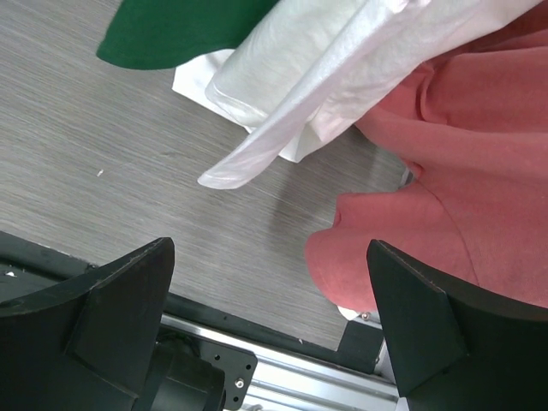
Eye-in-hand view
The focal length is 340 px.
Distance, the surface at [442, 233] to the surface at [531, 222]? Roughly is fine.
About 48 millimetres.
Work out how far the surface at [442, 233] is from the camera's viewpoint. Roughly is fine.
About 217 millimetres.
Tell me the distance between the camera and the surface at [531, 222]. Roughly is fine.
About 183 millimetres.
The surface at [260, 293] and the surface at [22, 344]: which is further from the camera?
The surface at [260, 293].
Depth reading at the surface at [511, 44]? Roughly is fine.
About 364 millimetres.
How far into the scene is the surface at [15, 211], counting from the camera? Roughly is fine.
About 353 millimetres.
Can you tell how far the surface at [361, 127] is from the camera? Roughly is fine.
About 381 millimetres.
